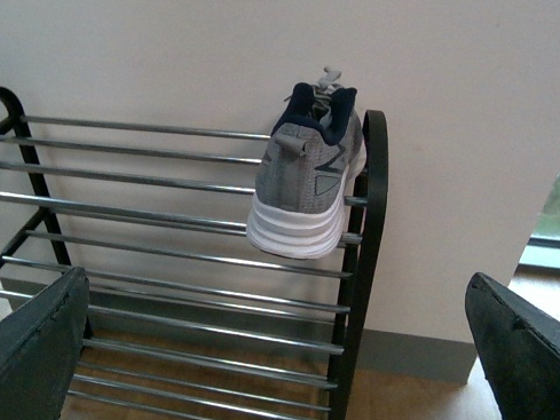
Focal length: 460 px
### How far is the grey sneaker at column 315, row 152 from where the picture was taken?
33.5 centimetres

